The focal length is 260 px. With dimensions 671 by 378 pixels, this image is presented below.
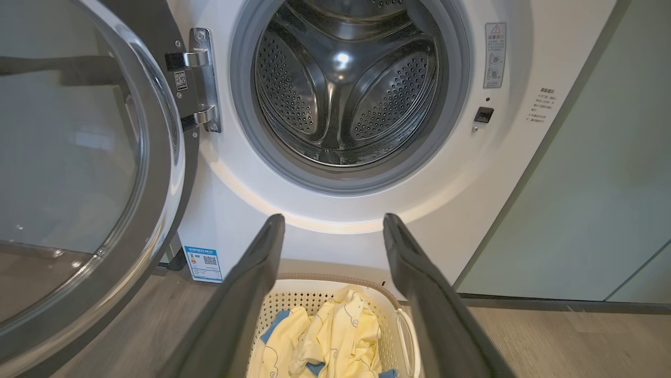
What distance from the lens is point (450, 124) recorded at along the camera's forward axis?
0.376 metres

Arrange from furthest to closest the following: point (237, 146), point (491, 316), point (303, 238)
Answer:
point (491, 316)
point (303, 238)
point (237, 146)

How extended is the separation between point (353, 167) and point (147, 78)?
0.323m

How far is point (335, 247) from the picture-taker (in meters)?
0.508

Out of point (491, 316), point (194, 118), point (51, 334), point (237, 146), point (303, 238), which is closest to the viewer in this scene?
point (51, 334)

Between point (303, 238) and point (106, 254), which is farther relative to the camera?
point (303, 238)

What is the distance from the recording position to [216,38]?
32.6 cm

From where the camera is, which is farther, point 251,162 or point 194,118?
point 251,162

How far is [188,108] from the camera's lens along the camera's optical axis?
328mm

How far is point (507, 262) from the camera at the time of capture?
521 mm

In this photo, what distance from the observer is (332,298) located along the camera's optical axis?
0.515m

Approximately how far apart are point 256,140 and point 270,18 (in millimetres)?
170

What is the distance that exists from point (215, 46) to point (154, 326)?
0.570 m

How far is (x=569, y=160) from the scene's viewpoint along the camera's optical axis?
385mm

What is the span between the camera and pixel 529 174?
0.400 meters

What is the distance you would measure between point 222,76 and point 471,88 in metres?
0.342

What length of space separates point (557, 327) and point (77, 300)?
3.112 feet

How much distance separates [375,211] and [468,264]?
24.2 centimetres

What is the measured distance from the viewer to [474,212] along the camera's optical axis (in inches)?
17.59

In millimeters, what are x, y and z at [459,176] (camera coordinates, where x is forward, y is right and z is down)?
(420, 205, -12)

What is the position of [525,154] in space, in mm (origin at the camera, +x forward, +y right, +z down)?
(381, 287, -44)

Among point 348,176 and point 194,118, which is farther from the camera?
point 348,176

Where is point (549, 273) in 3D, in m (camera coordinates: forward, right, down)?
(0.542, 0.468, 0.194)
